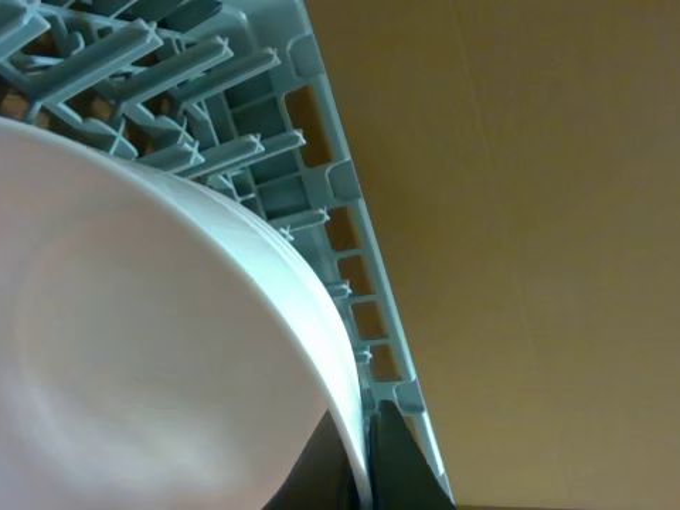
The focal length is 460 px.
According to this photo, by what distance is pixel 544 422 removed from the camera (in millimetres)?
520

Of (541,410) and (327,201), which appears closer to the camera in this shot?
(327,201)

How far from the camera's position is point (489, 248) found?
46.3 cm

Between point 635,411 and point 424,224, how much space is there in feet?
1.01

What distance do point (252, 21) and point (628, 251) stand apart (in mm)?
390

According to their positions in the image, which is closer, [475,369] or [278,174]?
[278,174]

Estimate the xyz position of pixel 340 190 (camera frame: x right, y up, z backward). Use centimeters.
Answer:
(0.1, 5.1, -36.6)

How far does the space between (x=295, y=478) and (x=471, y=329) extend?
474mm

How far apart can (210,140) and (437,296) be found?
28.5 centimetres

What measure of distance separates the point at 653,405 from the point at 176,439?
51.8 cm

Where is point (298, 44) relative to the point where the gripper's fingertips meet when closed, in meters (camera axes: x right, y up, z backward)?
(-0.034, 0.193, -0.251)

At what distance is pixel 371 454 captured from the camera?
0.07 metres

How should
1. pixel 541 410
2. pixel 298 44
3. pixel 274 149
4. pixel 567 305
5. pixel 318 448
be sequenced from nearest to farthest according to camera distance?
pixel 318 448 → pixel 274 149 → pixel 298 44 → pixel 567 305 → pixel 541 410

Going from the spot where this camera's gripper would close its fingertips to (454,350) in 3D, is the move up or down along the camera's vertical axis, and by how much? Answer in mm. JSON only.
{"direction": "down", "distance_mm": 75}

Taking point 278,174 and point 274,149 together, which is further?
point 278,174

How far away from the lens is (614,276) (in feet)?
1.46

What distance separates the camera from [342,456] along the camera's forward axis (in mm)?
68

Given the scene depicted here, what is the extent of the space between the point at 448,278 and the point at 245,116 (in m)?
0.26

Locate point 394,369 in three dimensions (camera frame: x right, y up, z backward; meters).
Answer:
(0.047, -0.098, -0.396)

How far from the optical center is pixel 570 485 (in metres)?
0.54

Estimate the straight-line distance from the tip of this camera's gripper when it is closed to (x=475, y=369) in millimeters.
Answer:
465

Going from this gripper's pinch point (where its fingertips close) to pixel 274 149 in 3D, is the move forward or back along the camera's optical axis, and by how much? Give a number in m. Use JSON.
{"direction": "forward", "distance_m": 0.218}

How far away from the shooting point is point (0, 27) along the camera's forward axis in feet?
0.54

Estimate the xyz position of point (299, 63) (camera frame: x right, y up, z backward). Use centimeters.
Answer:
(-3.0, 14.6, -34.9)

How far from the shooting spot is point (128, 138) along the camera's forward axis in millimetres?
284

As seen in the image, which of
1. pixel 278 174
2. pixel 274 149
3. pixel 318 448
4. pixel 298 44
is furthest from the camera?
pixel 278 174

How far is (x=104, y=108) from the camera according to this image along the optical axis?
10.82 inches
